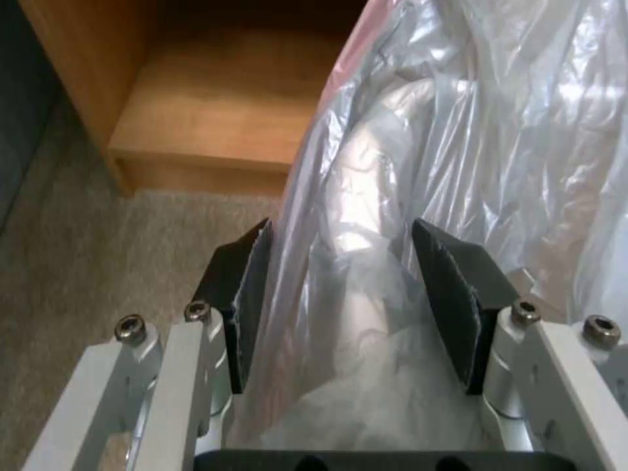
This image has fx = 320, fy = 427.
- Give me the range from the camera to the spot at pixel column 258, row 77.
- 16.1 inches.
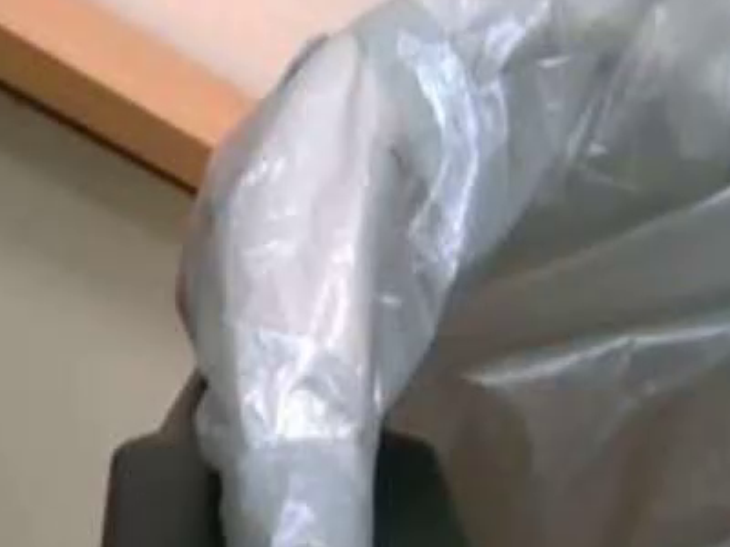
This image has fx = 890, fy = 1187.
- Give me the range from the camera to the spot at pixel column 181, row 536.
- 4.4 inches.
